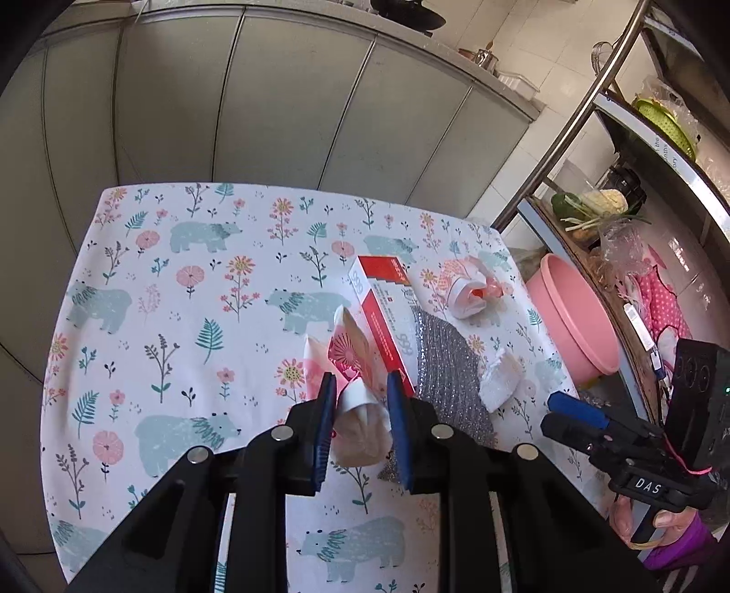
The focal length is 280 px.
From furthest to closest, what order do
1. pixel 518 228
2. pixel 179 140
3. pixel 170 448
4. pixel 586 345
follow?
pixel 518 228 > pixel 179 140 > pixel 586 345 > pixel 170 448

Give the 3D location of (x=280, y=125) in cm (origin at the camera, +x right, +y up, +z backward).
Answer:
(-26.3, 58.7, -72.6)

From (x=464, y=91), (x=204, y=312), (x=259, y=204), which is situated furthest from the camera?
(x=464, y=91)

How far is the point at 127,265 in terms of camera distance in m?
0.16

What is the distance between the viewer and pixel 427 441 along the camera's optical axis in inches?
3.00

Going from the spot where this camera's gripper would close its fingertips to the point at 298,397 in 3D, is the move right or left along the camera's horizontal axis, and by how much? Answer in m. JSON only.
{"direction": "left", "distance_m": 0.040}

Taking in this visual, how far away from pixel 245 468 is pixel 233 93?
0.92 metres

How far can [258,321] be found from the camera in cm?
18.6

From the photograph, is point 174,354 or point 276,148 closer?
point 174,354

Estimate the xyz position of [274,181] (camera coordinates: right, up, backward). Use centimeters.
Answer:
(-31.9, 46.5, -90.3)

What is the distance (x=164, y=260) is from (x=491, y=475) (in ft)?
0.79

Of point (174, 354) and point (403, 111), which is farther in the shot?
point (403, 111)

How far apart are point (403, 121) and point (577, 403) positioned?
981mm

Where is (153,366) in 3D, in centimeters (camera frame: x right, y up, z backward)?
(-13.1, -3.5, -13.8)

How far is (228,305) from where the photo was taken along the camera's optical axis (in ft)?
0.60

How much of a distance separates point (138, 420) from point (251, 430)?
7.2 cm

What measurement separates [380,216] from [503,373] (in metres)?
0.21

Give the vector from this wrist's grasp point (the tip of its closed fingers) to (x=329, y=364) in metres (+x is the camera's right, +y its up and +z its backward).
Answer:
(-0.017, 0.007, -0.012)

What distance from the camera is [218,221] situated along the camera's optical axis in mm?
222

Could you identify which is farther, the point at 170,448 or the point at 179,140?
the point at 179,140

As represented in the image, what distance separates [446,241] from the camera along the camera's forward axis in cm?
33.6

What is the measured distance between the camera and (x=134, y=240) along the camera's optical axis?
6.94 inches

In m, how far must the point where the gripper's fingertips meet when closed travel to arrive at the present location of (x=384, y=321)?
0.07

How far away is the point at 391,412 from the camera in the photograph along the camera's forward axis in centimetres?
9.6

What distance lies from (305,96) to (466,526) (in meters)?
0.96

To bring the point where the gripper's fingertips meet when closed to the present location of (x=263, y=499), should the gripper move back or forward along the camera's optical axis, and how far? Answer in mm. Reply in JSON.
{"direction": "back", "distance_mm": 80}

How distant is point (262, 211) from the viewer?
0.25 m
